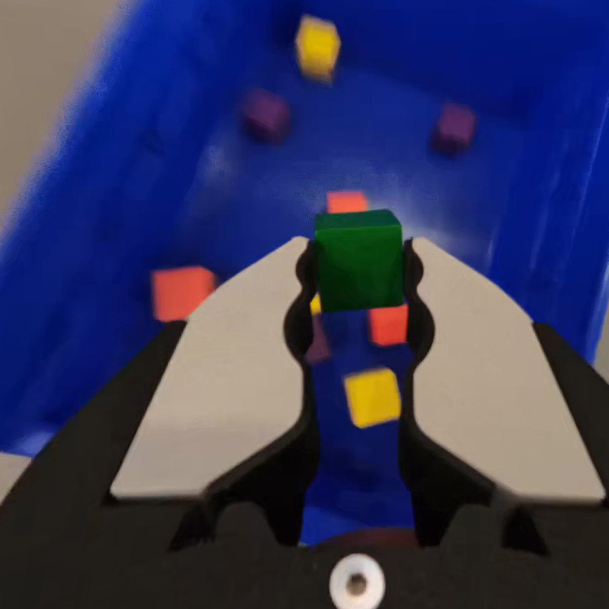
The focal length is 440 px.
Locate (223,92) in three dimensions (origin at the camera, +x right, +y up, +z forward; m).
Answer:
(-0.043, 0.123, 0.260)

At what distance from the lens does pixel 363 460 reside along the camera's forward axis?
0.841 feet

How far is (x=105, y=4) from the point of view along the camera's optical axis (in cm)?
28.6

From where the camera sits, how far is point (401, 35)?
255 mm

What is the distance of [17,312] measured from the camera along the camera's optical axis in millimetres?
182

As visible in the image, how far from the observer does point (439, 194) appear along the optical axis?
26.8 centimetres

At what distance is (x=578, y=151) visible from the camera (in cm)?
20.4

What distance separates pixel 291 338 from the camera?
9.7 cm

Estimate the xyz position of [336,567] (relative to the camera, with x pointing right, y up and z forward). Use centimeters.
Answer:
(0.4, -3.0, 5.3)

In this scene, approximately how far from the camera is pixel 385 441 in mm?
257

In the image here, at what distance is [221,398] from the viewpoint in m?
0.08

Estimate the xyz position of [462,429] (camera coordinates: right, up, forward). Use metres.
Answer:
(0.026, -0.020, 0.070)
